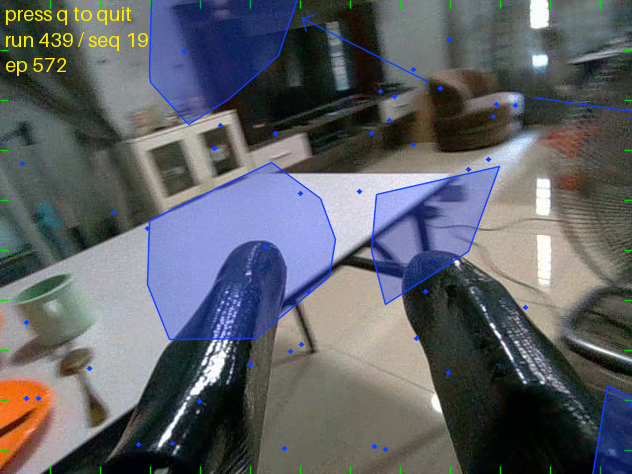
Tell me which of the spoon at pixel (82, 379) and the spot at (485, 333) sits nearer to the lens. Going with the spot at (485, 333).
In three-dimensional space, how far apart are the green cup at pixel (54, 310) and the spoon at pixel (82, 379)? Just about 139 millimetres.
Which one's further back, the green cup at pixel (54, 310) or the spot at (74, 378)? It's the green cup at pixel (54, 310).
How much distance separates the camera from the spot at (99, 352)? Close to 495 millimetres.
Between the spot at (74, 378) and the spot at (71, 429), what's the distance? I get 86 millimetres.
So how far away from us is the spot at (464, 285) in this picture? Its depth is about 77 millimetres.
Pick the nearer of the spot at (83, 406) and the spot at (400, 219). It's the spot at (83, 406).
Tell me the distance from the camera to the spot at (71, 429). Its depth is about 386 millimetres.
